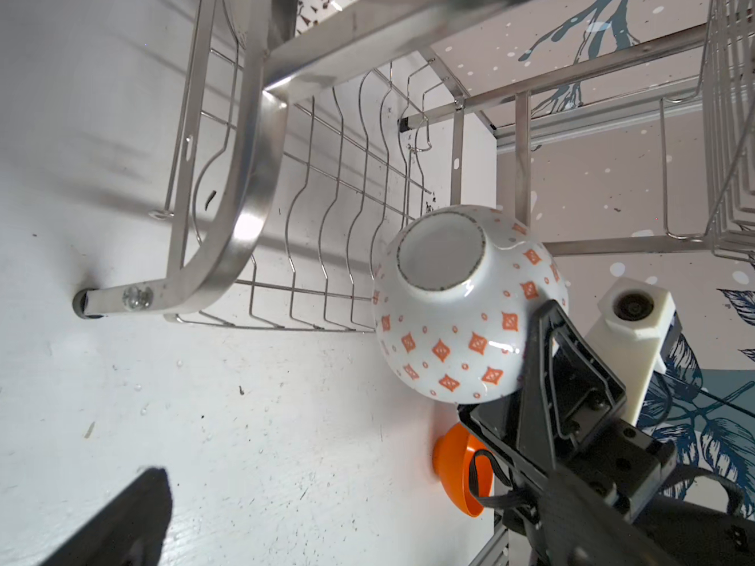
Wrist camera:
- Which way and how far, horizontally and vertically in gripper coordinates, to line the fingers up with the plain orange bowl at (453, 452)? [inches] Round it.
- Right by 5 in, down by 13 in.
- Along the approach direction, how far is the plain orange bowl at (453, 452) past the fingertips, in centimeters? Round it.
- ~27 cm.
